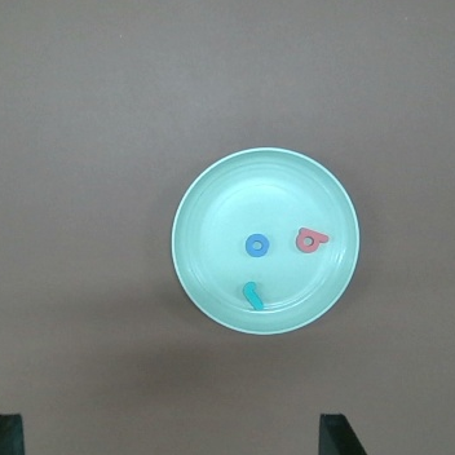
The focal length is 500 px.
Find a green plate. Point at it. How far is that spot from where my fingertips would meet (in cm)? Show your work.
Where the fingertips would meet: pixel (172, 425), depth ≈ 16.4 cm
Green plate: pixel (259, 278), depth ≈ 55.2 cm
Forward = object depth - fingertip depth = 55.2 - 16.4 = 38.8 cm
Right of the fingertips ≈ 7.1 cm
Down from the fingertips ≈ -1.5 cm
Straight-line distance = sqrt(forward^2 + right^2 + down^2) = sqrt(38.8^2 + 7.1^2 + (-1.5)^2) = 39.5 cm
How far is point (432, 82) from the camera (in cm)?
53.5
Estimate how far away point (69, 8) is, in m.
0.52
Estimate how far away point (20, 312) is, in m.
0.56
